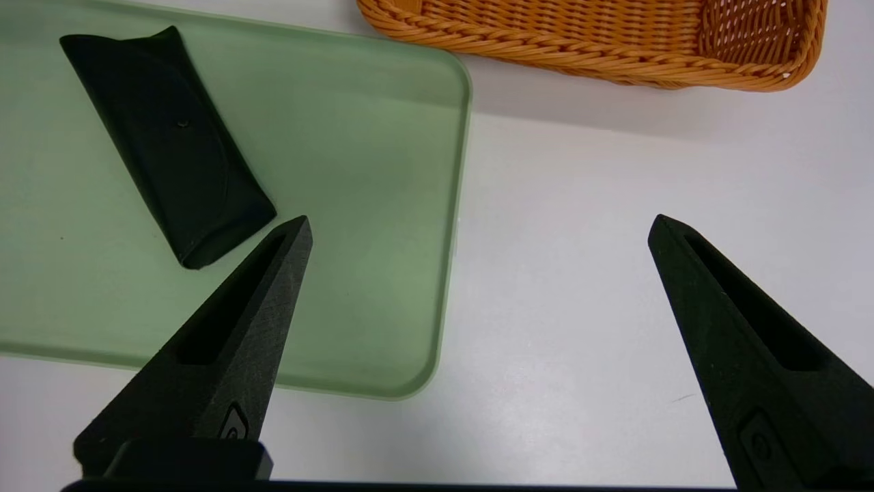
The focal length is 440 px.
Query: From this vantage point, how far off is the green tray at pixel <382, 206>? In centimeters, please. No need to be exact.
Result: 35 cm
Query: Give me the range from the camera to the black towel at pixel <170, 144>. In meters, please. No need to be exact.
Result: 0.31 m
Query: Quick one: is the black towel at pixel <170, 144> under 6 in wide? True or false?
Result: true
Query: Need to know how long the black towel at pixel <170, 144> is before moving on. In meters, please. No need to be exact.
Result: 0.17 m
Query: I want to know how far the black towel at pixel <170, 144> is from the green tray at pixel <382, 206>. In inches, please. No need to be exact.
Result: 6 in
